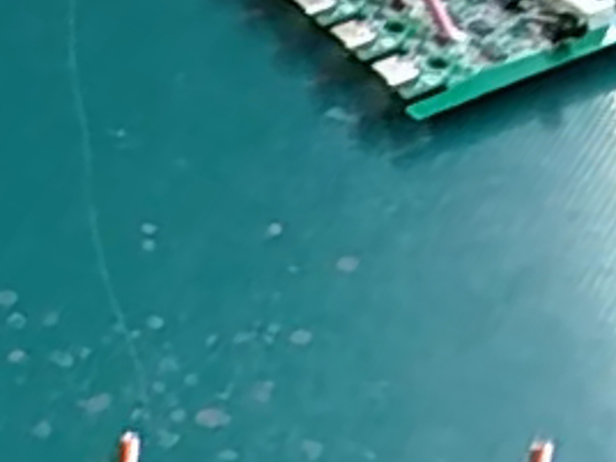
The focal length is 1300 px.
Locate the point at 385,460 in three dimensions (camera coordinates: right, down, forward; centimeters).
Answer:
(1.2, 3.8, 22.2)

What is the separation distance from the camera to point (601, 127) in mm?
284

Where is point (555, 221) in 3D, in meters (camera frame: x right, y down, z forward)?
(0.047, -0.002, 0.266)

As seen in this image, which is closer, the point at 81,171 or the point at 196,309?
the point at 196,309

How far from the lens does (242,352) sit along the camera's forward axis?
9.39 inches

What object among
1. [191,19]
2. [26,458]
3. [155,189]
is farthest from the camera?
[191,19]

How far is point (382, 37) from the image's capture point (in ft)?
0.970

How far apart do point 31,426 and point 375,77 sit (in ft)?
0.364

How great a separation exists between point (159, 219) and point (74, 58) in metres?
0.060

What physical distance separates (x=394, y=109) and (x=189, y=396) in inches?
3.41

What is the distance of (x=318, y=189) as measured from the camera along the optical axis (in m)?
0.271

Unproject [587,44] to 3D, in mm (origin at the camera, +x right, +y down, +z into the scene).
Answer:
(59, -40, 293)

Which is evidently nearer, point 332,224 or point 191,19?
point 332,224

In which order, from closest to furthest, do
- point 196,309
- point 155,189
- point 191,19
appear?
point 196,309 → point 155,189 → point 191,19

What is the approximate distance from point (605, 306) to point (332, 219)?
0.054 metres

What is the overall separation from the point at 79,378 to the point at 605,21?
142mm

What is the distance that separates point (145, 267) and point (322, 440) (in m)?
0.053

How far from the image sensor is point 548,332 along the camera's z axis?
24.4cm

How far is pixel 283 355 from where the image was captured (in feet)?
0.785

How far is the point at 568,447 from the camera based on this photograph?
0.226m

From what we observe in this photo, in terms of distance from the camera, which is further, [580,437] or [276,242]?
[276,242]

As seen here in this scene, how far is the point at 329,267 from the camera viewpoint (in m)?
0.255

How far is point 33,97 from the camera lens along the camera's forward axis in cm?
29.6
